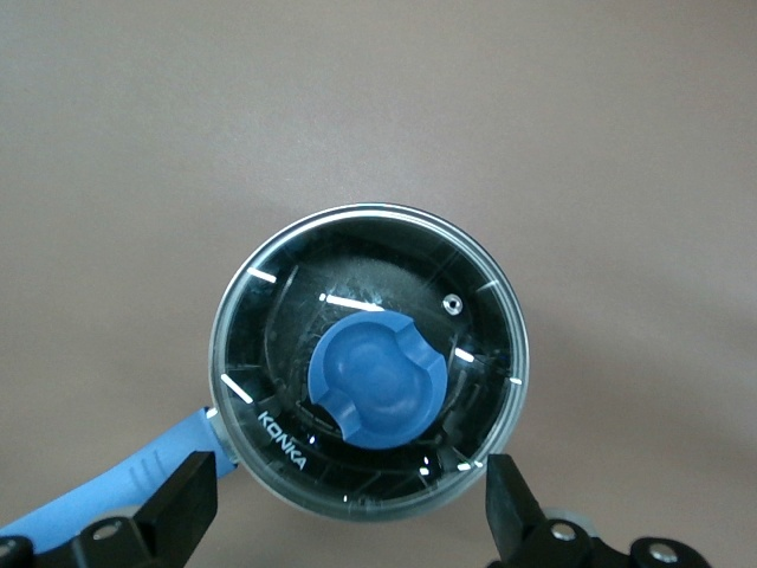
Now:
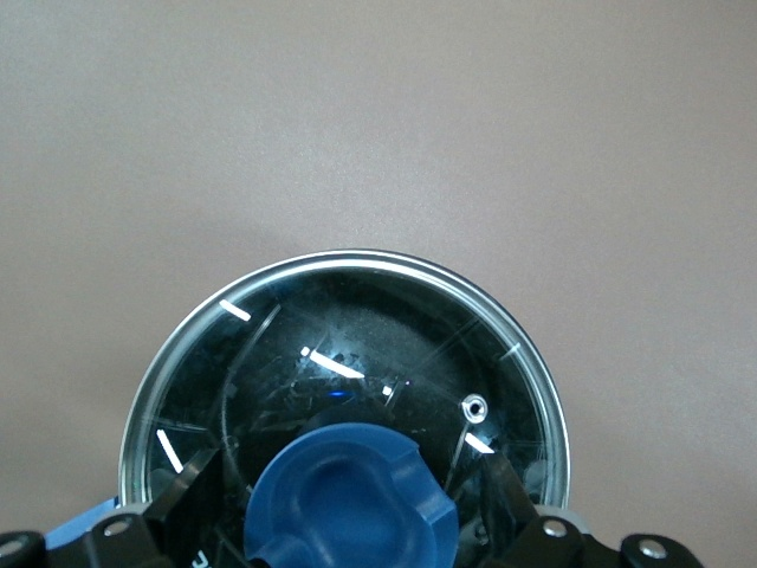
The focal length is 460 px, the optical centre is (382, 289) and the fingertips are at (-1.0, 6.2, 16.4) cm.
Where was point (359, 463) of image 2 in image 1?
[377, 334]
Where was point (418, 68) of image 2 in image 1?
[383, 59]
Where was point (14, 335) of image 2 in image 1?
[95, 312]
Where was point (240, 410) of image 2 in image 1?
[281, 349]
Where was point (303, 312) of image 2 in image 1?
[317, 267]
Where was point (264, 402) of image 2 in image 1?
[298, 343]
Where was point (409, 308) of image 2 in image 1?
[401, 253]
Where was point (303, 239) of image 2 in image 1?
[309, 209]
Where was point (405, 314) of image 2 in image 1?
[397, 258]
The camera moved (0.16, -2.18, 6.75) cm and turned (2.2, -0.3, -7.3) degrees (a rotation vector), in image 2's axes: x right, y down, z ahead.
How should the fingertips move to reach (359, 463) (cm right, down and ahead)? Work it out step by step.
In image 1: (377, 334)
Lens distortion: small
Without the rotation = (377, 334) rotated by (-2.2, 0.3, 7.3) degrees = (373, 351)
Shift in y = 351 - 463 = -112 px
Pixels from centre = 351 - 289 = 62 px
Depth = (focal length · move down - pixels from centre · move ahead) / shift = (460 · (-2.18) - 62 · 6.75) / (-112) = (-1002.8 - 418.5) / (-112) = -1421.3 / (-112) = 12.7 cm
Right of the camera = (x - centre x) · depth / focal length = (359 - 382) · 12.7 / 460 = -0.6 cm
Down from the camera = (y - centre y) · depth / focal length = (463 - 289) · 12.7 / 460 = 4.8 cm
Offset = (right, down, depth) - fingertips = (-0.6, 4.8, 12.7) - (-1.0, 6.2, 16.4) = (0.4, -1.4, -3.7) cm
Would closing now pinch that exact spot? maybe
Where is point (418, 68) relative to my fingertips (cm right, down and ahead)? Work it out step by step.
In image 1: (383, 59)
Lens distortion: small
Without the rotation = (383, 59) rotated by (-2.2, 0.3, 7.3) degrees = (413, 83)
Shift in y = 83 - 68 = 15 px
Pixels from centre = 83 - 289 = -206 px
Depth = (focal length · move down - pixels from centre · move ahead) / shift = (460 · (-2.18) - (-206) · 6.75) / 15 = (-1002.8 - (-1390.5)) / 15 = 387.7 / 15 = 25.8 cm
Right of the camera = (x - centre x) · depth / focal length = (418 - 382) · 25.8 / 460 = 2.0 cm
Down from the camera = (y - centre y) · depth / focal length = (68 - 289) · 25.8 / 460 = -12.4 cm
Offset = (right, down, depth) - fingertips = (2.0, -12.4, 25.8) - (-1.0, 6.2, 16.4) = (3.0, -18.6, 9.4) cm
Would closing now pinch that exact spot? no
